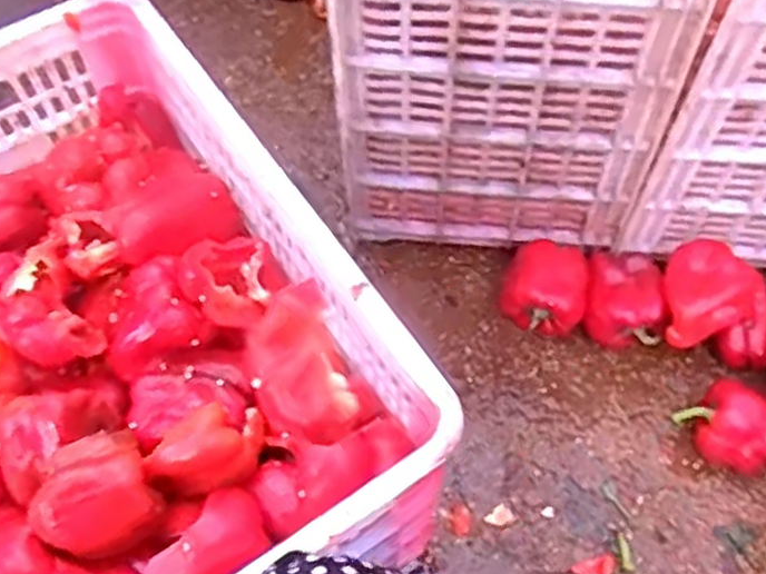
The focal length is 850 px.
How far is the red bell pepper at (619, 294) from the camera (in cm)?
89.2
